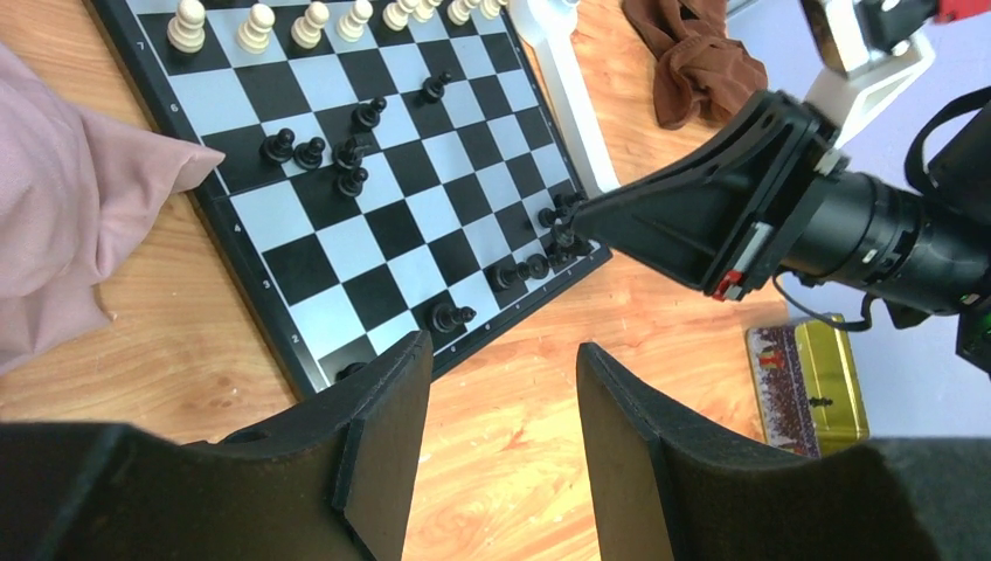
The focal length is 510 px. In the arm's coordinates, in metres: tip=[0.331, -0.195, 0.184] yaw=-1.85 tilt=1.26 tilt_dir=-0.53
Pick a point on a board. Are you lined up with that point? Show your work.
Board: at (345, 263)
Where the gripper would land if lowered vertically: (323, 387)
Error right in the image: about 0.003 m
Error up in the image: about 0.070 m
Image right, in the arm's axes = (cos(yaw), sin(yaw)) = (cos(-1.85), sin(-1.85)) = (-0.276, -0.961)
Image up, in the arm's axes = (-sin(yaw), cos(yaw)) = (0.961, -0.276)
Move = error right * image right + error up * image up = 0.003 * (-0.276, -0.961) + 0.070 * (0.961, -0.276) = (0.066, -0.022) m
New position = tip + move = (0.331, -0.195) + (0.066, -0.022) = (0.397, -0.217) m
Length of the move = sqrt(0.066^2 + (-0.022)^2) = 0.070 m
Lined up (within 0.02 m)? 0.070 >= 0.02, so no
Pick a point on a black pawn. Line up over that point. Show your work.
Black pawn: at (277, 146)
Where the gripper would land if lowered vertically: (323, 387)
Error right in the image: about -0.046 m
Error up in the image: about 0.120 m
Image right, in the arm's axes = (cos(yaw), sin(yaw)) = (cos(-1.85), sin(-1.85)) = (-0.276, -0.961)
Image up, in the arm's axes = (-sin(yaw), cos(yaw)) = (0.961, -0.276)
Move = error right * image right + error up * image up = -0.046 * (-0.276, -0.961) + 0.120 * (0.961, -0.276) = (0.128, 0.011) m
New position = tip + move = (0.331, -0.195) + (0.128, 0.011) = (0.459, -0.184) m
Length of the move = sqrt(0.128^2 + 0.011^2) = 0.128 m
Already lined up (within 0.02 m)? 0.128 >= 0.02, so no
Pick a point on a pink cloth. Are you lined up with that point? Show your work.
Pink cloth: at (60, 201)
Where the gripper would land if lowered vertically: (323, 387)
Error right in the image: about -0.113 m
Error up in the image: about 0.039 m
Image right, in the arm's axes = (cos(yaw), sin(yaw)) = (cos(-1.85), sin(-1.85)) = (-0.276, -0.961)
Image up, in the arm's axes = (-sin(yaw), cos(yaw)) = (0.961, -0.276)
Move = error right * image right + error up * image up = -0.113 * (-0.276, -0.961) + 0.039 * (0.961, -0.276) = (0.069, 0.098) m
New position = tip + move = (0.331, -0.195) + (0.069, 0.098) = (0.400, -0.097) m
Length of the move = sqrt(0.069^2 + 0.098^2) = 0.120 m
Lined up (within 0.02 m)? 0.120 >= 0.02, so no
